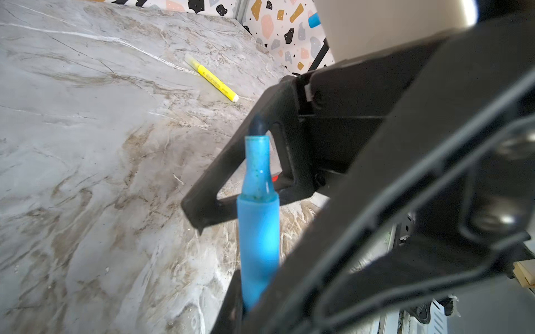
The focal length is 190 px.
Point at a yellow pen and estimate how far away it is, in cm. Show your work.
Location: (209, 75)
Endpoints: (185, 55), (237, 100)
Size in the image = √((237 − 185)² + (100 − 55)²) = 69 px
Actual size ≈ 13.9 cm
Distance from the camera = focal length × actual size / size in the image = 190 × 13.9 / 69 = 38.3 cm
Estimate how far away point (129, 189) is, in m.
0.21
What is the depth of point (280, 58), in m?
0.66
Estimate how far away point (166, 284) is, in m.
0.18
